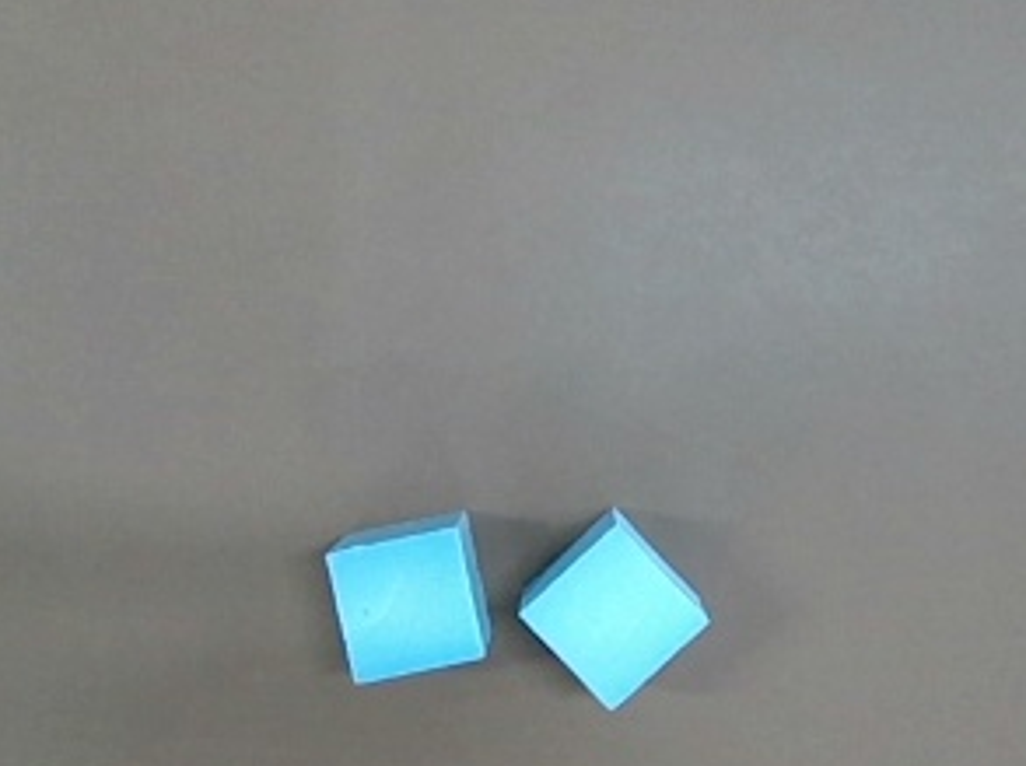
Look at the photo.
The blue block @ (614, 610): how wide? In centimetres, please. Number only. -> 6.2
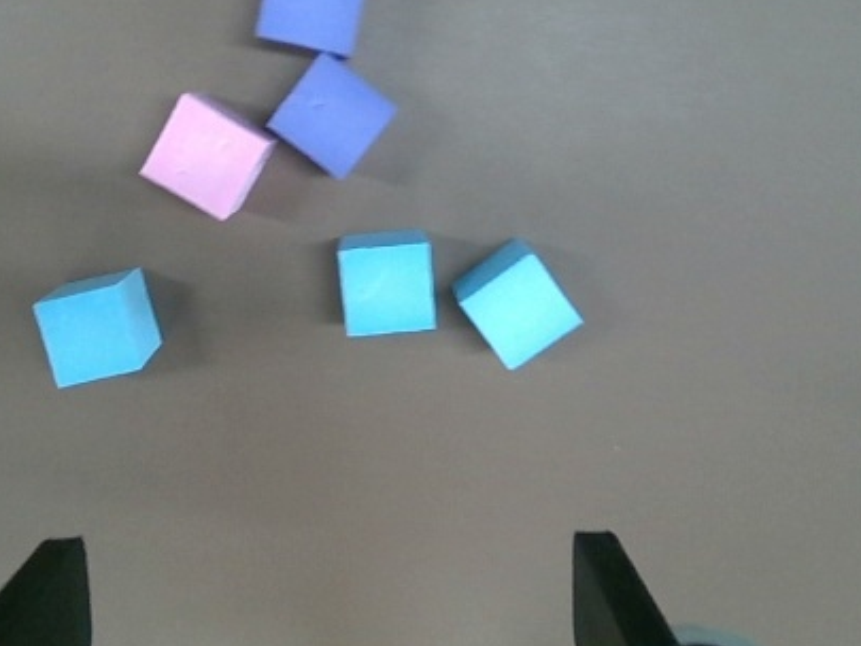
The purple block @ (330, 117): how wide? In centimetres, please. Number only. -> 6.1
